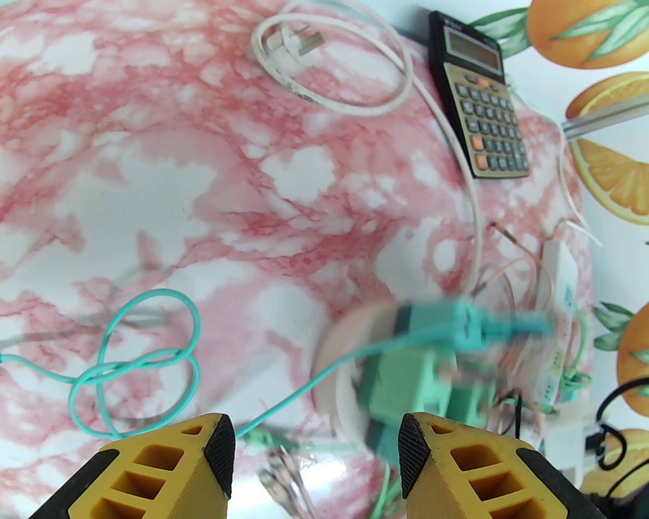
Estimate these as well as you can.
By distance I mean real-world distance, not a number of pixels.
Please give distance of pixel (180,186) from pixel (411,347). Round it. approximately 15 centimetres
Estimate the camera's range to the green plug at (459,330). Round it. approximately 14 centimetres
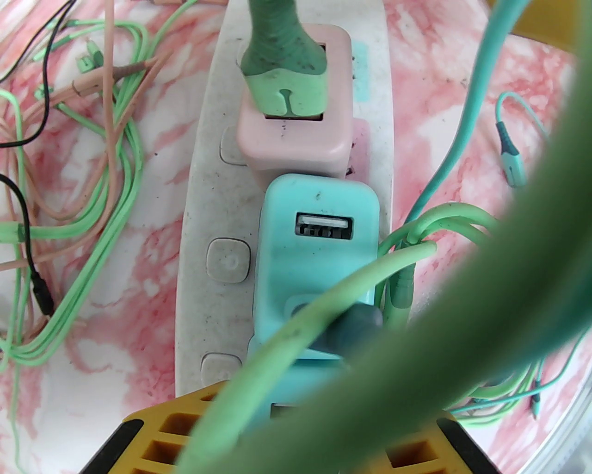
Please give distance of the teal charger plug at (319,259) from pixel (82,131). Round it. approximately 15 centimetres
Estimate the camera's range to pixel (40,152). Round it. approximately 13 centimetres
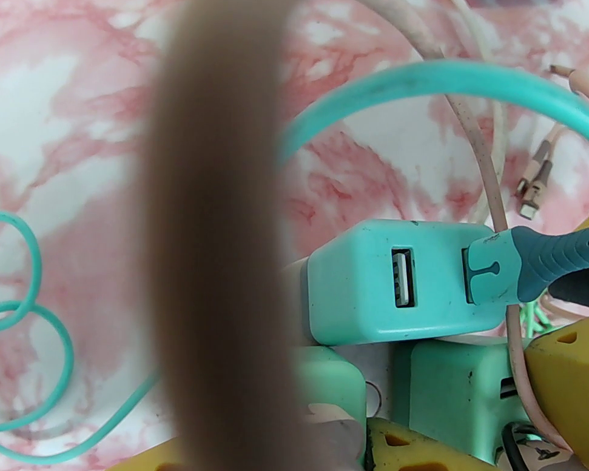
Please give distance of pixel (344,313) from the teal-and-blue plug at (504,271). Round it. approximately 4 centimetres
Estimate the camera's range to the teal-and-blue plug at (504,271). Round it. approximately 8 centimetres
